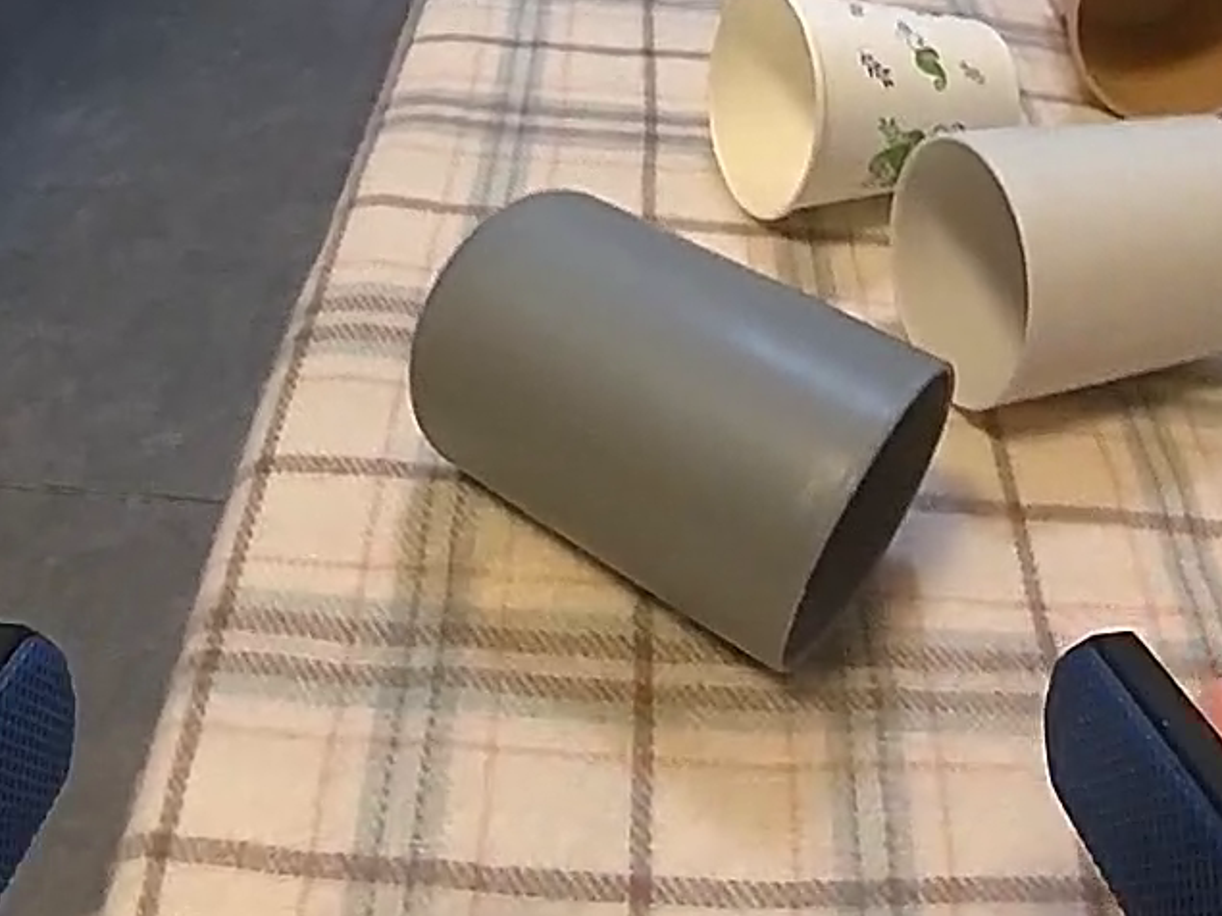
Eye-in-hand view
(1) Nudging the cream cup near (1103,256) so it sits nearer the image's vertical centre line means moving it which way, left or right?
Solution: Left.
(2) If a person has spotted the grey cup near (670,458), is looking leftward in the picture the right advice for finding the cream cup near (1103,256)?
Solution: No.
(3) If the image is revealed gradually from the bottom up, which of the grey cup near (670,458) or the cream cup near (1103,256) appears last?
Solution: The cream cup.
